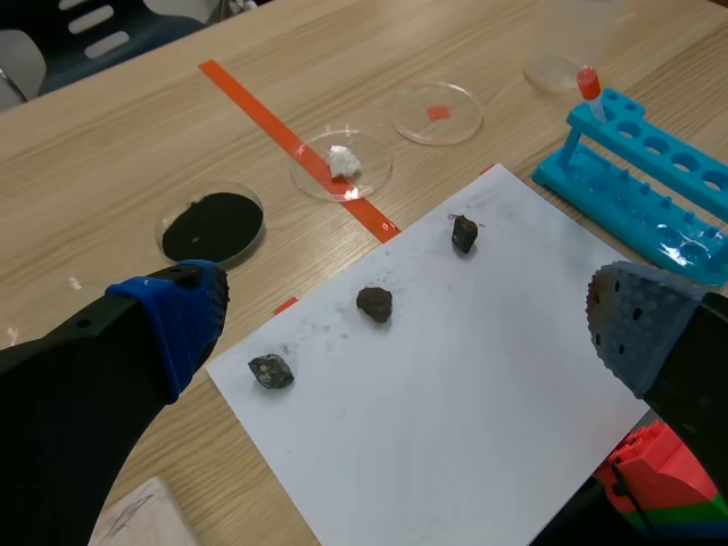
1. How many centimetres is the dark brown mineral chunk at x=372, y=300 from the camera along each axis? The axes are x right, y down, z forward; give signed x, y, z.
[0.3, 1.4, 31.2]
